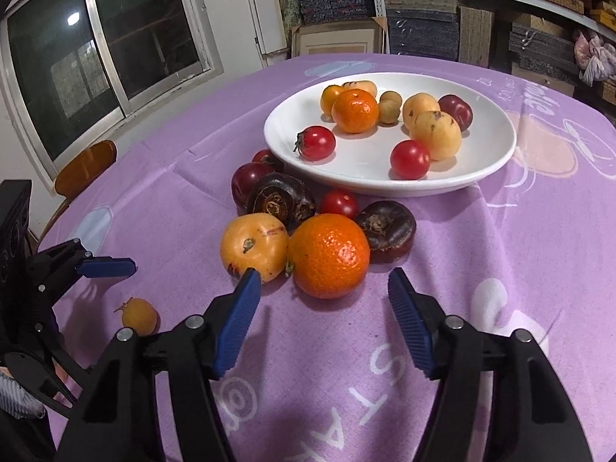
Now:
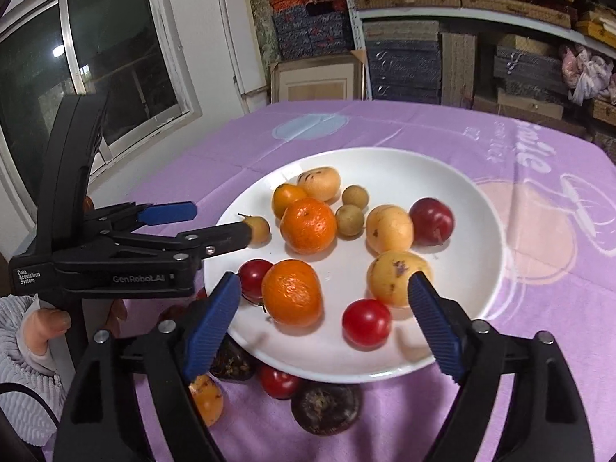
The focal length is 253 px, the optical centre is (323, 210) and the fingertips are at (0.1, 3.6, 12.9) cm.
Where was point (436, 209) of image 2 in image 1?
[458, 101]
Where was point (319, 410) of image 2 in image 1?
[379, 230]
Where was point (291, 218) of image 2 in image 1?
[343, 100]
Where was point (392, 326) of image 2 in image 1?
[430, 166]
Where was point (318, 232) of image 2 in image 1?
[366, 109]
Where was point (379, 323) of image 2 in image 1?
[422, 156]
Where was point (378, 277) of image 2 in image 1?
[420, 123]
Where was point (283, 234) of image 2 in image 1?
[333, 118]
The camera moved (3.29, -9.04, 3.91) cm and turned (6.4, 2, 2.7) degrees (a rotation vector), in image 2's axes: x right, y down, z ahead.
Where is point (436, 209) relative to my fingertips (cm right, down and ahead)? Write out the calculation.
Same point in image 1: (458, 101)
Lens distortion: too large to triangulate
Depth by eye ≈ 18.7 cm
Right of the camera ≈ 9.0 cm
Down from the camera ≈ 0.0 cm
Offset = (right, down, depth) - fingertips = (9.0, 0.0, 18.7) - (0.1, 3.6, 12.9) = (8.9, -3.6, 5.8) cm
Between the fingers? no
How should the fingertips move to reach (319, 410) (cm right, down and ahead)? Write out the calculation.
Same point in image 1: (379, 230)
Lens distortion: too large to triangulate
Depth by eye ≈ 11.0 cm
Right of the camera ≈ -0.3 cm
Down from the camera ≈ 11.4 cm
Offset = (right, down, depth) - fingertips = (-0.3, 11.4, 11.0) - (0.1, 3.6, 12.9) = (-0.4, 7.8, -1.9) cm
Between the fingers? no
